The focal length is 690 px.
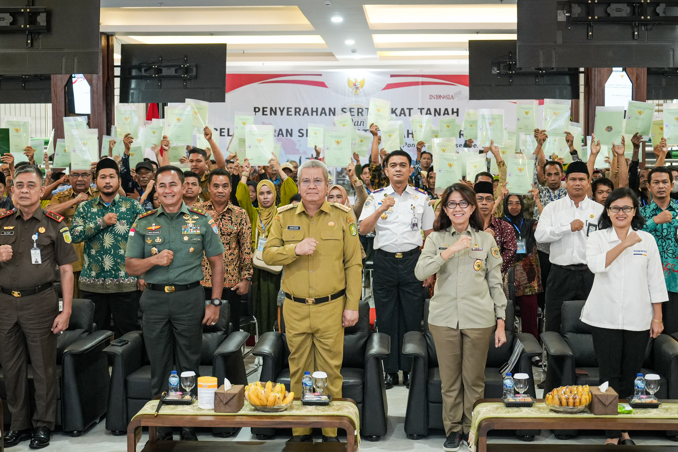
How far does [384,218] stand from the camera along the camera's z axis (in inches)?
202

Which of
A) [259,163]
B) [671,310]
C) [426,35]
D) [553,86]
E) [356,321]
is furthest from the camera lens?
[426,35]

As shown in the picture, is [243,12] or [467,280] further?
[243,12]

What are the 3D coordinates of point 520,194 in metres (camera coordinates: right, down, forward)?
(1.54, -0.26, 5.94)

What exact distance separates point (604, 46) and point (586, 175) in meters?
0.93

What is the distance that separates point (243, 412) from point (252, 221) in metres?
3.37

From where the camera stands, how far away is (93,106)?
974 cm

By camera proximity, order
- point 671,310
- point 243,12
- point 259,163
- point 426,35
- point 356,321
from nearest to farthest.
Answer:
point 356,321 → point 671,310 → point 259,163 → point 243,12 → point 426,35

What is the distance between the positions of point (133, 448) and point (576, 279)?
3362mm

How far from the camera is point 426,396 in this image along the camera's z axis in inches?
169

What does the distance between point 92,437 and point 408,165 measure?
9.37 feet

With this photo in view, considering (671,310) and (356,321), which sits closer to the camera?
(356,321)

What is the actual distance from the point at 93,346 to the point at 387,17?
277 inches

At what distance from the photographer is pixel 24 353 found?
4.18m

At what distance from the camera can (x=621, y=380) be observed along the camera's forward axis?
4.04m

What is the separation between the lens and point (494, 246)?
409 centimetres

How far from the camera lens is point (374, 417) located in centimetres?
424

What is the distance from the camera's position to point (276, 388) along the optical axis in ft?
11.6

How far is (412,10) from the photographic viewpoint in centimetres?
972

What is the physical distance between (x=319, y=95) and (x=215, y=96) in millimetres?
4050

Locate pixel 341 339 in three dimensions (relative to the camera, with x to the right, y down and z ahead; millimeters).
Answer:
(13, 654, 3991)

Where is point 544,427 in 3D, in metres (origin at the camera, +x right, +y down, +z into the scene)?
(1.00, 0.98, 3.38)

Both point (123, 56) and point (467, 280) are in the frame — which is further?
point (123, 56)
